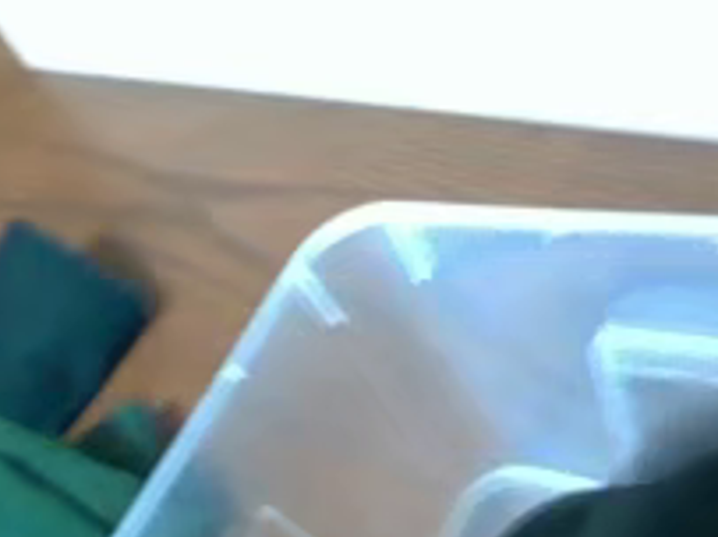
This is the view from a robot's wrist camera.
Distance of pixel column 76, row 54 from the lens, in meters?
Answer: 0.878 m
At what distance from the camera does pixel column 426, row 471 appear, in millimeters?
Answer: 425 mm
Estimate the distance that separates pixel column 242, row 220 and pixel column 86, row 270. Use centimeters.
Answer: 9.4 cm
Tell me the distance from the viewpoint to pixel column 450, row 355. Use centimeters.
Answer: 40.2 cm
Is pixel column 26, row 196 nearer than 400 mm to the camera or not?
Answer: no
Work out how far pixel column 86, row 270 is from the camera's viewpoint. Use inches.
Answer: 24.2 in
